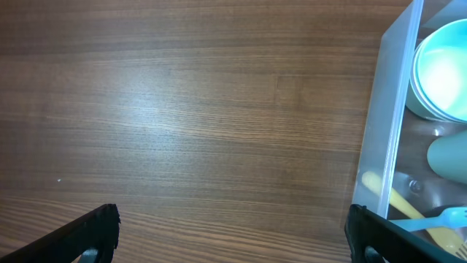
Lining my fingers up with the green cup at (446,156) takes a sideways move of 252 mm to the right.
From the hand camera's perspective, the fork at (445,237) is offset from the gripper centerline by 177 mm down.
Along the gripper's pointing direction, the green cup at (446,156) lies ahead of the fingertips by 166 mm.
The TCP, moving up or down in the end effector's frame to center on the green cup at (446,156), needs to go 76 mm down.
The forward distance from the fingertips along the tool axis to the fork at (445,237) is 137 mm.
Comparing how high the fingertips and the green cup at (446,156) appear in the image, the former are lower.
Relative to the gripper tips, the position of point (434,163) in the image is higher.
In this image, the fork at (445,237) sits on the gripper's right.
